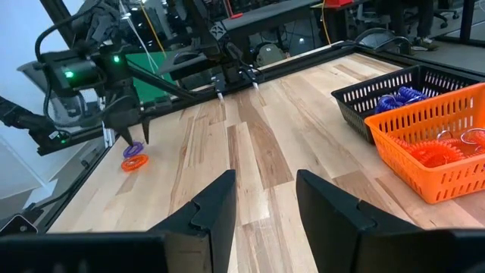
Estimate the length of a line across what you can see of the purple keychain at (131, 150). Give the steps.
Actual size: about 4.6 cm
Edges: (124, 157), (140, 143)
Size in pixels = sqrt((140 - 124)^2 + (157 - 143)^2) = 21 px
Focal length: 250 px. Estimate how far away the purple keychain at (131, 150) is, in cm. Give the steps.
Distance from the camera = focal length * actual size / size in pixels = 250 * 4.6 / 21 = 54.8 cm
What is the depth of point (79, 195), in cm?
47.1
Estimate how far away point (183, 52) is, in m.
1.18
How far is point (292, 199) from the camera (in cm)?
30.3
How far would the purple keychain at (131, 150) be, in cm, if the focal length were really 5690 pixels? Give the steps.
Distance from the camera = focal length * actual size / size in pixels = 5690 * 4.6 / 21 = 1246.4 cm
